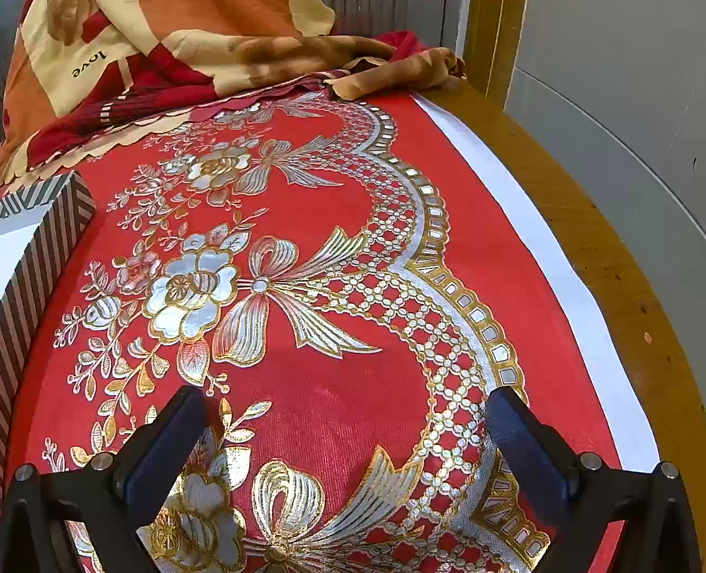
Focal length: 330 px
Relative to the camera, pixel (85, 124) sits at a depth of 0.253 m.
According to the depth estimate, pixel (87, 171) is 0.221 m from the camera.
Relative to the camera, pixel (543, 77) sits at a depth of 0.420 m.
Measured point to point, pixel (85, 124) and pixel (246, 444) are 0.398 m apart.
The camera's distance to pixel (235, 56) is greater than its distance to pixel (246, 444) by 0.174 m.
